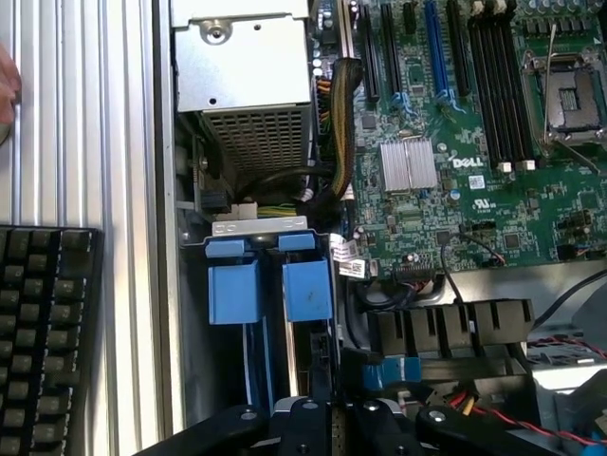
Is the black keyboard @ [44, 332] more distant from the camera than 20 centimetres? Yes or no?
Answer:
yes
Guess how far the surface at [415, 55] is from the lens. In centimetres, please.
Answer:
Close to 33.1 centimetres.
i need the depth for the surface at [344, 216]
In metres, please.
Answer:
About 0.257 metres from the camera.
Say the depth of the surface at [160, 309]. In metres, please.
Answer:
Looks like 0.155 metres.
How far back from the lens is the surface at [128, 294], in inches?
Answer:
It's 12.7 inches away.
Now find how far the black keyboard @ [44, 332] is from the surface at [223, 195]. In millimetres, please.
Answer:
Roughly 208 millimetres in a straight line.
